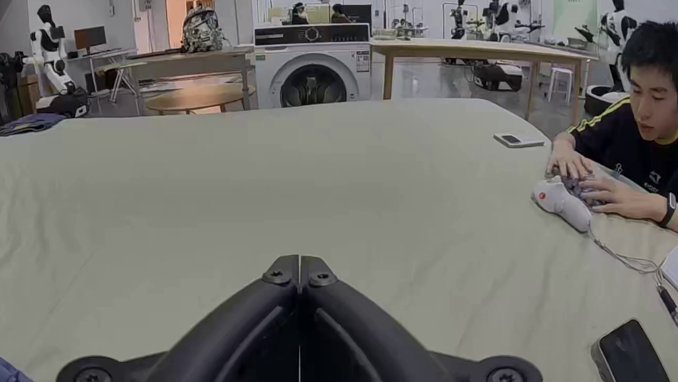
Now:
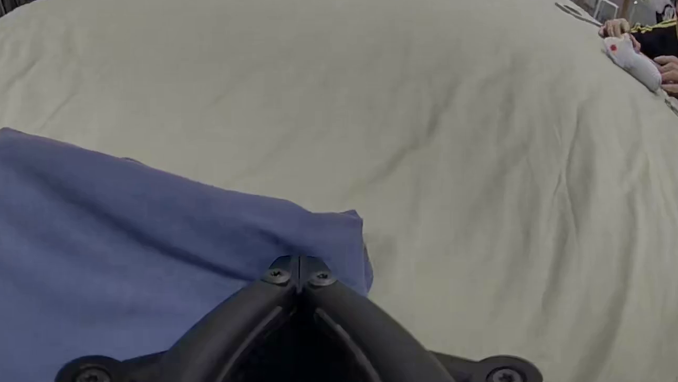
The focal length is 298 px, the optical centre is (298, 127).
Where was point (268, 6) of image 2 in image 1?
[210, 213]
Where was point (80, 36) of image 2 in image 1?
[52, 226]
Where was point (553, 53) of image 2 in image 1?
[472, 234]
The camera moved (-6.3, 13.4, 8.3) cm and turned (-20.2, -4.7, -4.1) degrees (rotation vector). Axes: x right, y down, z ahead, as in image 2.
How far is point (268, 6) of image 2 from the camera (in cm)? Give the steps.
Match in image 1: (210, 213)
Lens distortion: too large to triangulate
Depth by eye: about 39.9 cm
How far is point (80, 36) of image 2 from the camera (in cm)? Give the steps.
Match in image 1: (52, 226)
Lens distortion: too large to triangulate
Depth by eye: about 36.8 cm
